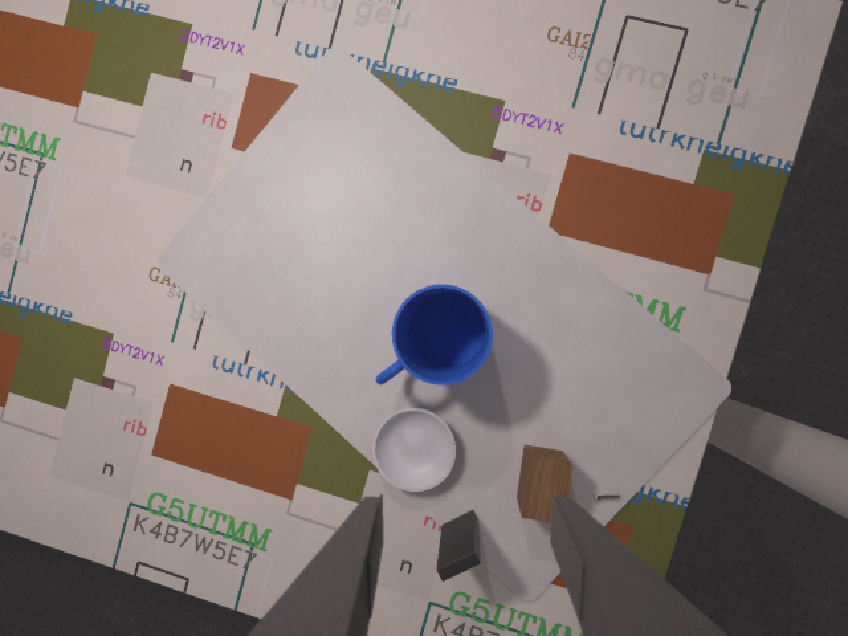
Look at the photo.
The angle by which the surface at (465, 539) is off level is 90 degrees.
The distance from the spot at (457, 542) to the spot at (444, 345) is 7 in.
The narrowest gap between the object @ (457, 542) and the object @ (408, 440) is 2 in.
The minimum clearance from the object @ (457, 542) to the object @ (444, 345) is 6 in.
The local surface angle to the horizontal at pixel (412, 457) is 1 degree.
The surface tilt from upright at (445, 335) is 90 degrees.
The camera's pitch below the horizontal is 85 degrees.
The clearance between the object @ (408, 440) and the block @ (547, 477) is 3 in.
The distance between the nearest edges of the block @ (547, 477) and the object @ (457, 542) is 2 in.
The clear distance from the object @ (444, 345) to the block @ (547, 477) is 4 in.
